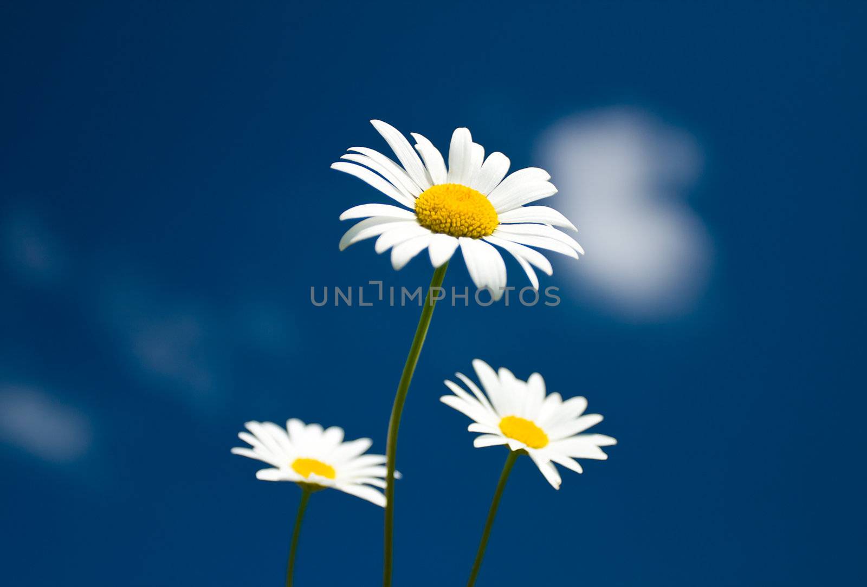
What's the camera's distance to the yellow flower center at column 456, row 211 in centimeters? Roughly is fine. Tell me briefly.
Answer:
The yellow flower center at column 456, row 211 lies at roughly 17 cm from the camera.
